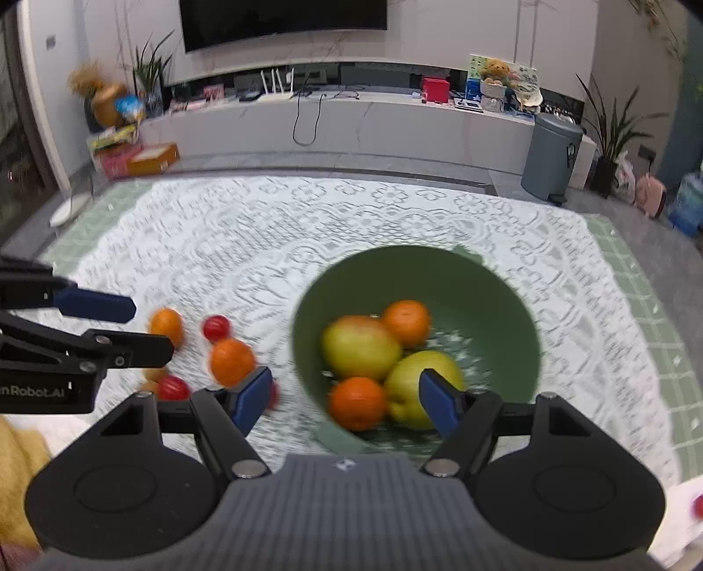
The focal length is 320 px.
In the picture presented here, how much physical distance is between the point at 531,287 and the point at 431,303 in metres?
0.163

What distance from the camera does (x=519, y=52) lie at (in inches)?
49.33

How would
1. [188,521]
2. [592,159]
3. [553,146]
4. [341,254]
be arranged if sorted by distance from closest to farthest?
[188,521] → [341,254] → [553,146] → [592,159]

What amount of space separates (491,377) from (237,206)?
0.472 m

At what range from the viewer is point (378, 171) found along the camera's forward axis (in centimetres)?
153.5

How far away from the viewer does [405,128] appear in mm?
1530

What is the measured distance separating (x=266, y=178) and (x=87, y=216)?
45.0cm

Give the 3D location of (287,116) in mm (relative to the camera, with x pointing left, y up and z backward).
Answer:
(322, 970, -1580)

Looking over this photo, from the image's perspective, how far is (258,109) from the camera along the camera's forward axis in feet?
5.137

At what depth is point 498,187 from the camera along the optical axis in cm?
145.3

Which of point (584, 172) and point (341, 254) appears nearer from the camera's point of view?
point (341, 254)

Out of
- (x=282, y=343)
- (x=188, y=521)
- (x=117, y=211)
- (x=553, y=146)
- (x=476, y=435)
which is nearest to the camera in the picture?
(x=188, y=521)

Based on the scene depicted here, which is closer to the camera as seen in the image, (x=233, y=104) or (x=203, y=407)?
(x=203, y=407)

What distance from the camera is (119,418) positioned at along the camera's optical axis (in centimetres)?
6.4

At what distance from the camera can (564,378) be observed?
0.943 ft

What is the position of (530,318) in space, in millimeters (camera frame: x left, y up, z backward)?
(-153, -19, -243)

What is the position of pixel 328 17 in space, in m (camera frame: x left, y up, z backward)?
(0.092, 1.460, -1.269)

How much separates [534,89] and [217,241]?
1839 mm

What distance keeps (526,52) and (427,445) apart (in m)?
1.998

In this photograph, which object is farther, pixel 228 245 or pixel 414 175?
pixel 414 175

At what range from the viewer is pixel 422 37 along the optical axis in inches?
52.77

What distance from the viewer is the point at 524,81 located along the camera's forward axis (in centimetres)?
132.7

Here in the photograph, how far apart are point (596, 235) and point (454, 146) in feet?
4.164
